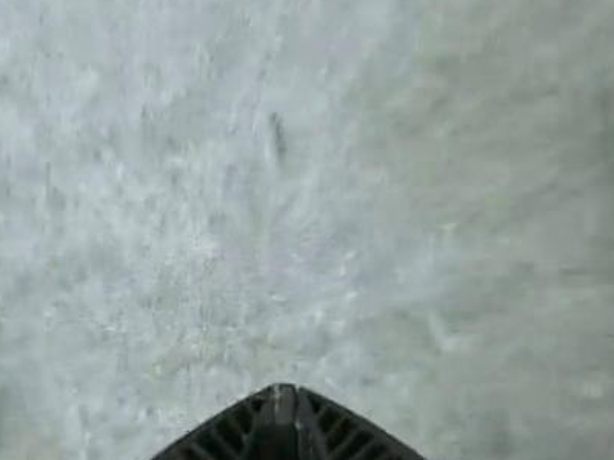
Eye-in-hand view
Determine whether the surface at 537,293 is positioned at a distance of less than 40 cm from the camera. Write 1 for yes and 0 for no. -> 1
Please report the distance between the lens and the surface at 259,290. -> That's 20.9 cm.
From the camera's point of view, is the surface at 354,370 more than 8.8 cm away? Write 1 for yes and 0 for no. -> 1
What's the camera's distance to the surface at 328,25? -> The surface at 328,25 sits about 20.8 cm away.
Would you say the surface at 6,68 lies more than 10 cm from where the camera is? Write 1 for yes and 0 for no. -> 1
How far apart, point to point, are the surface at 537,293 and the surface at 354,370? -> ~5.9 cm
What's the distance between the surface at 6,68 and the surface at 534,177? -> Close to 15.7 cm.
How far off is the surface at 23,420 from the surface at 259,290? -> I'd say 8.1 cm.
